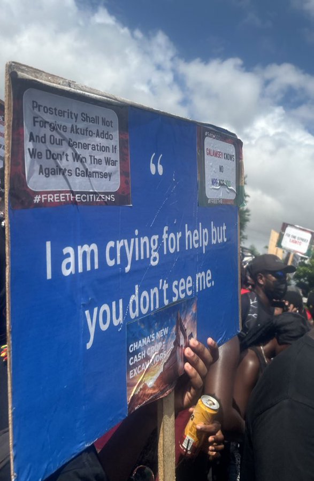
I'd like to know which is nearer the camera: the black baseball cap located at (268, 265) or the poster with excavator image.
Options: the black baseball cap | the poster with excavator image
the poster with excavator image

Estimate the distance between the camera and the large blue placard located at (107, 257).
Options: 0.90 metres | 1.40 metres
1.40 metres

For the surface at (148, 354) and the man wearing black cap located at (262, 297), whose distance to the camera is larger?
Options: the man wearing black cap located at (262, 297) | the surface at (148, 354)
the man wearing black cap located at (262, 297)

